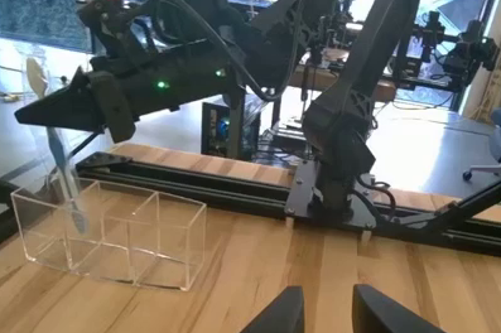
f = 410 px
1. At what distance from the camera does the holder @ (78, 223) appear (mm)? Digits only.
418
2. Left of the end effector or right of it, where's the holder @ (78, 223)?
left
